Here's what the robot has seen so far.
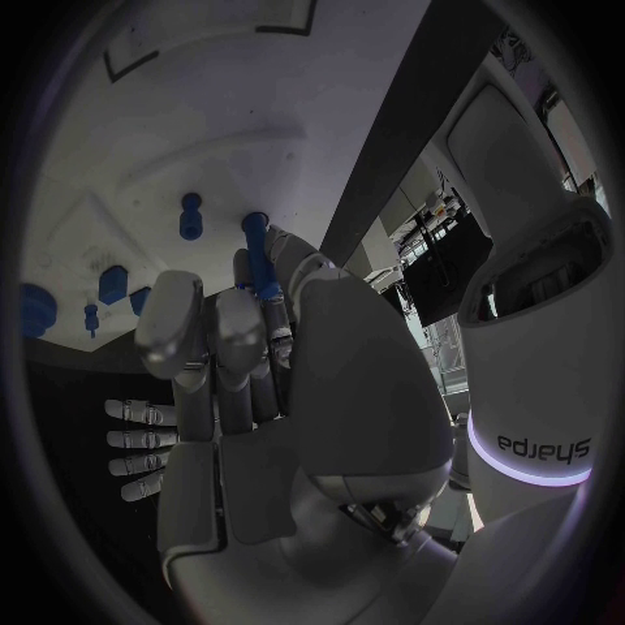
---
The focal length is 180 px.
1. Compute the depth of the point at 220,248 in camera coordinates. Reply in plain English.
The point at 220,248 sits about 13.3 cm away.
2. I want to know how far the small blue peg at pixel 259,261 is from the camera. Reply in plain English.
Looks like 11.9 cm.
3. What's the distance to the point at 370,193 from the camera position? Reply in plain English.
Somewhere near 16.2 cm.
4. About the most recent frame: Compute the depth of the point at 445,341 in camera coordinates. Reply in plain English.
Estimated at 247.7 cm.
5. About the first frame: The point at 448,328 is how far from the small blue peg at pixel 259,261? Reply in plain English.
Best guess: 331.7 cm.
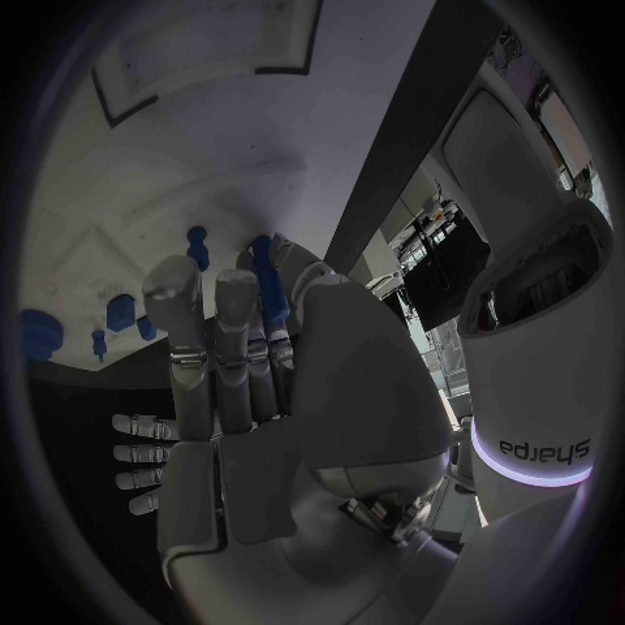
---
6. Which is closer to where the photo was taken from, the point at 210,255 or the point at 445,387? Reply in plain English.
The point at 210,255 is in front.
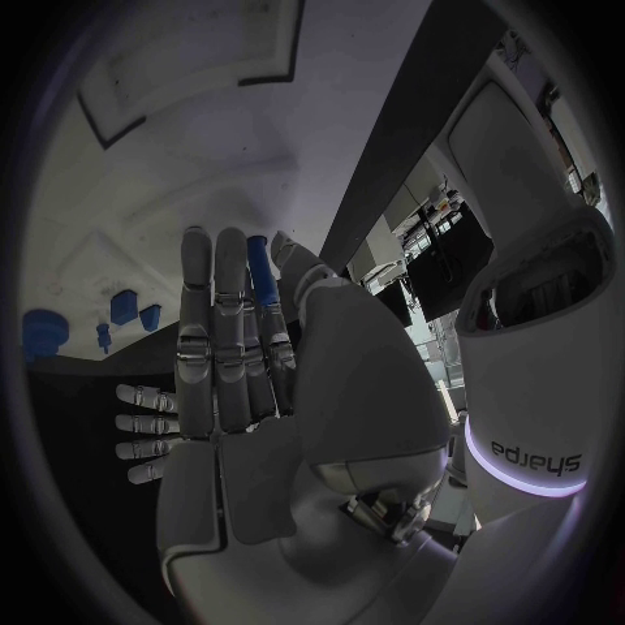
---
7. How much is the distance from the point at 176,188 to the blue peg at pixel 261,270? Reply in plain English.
About 7.1 cm apart.
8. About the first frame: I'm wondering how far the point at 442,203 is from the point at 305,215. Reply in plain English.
The distance is about 85.7 cm.
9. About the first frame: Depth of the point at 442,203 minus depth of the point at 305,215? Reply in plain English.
Estimated 47.2 cm.
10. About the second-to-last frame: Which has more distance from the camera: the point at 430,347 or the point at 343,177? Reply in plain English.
I think the point at 430,347.
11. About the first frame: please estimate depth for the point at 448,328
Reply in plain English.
I'd say 239.3 cm.
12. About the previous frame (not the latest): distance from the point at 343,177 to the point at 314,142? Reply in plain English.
Looks like 3.9 cm.
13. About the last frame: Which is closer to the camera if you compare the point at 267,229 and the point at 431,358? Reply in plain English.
It looks like the point at 267,229 is nearer.
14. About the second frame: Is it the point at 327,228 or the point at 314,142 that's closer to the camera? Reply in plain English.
Closer: the point at 314,142
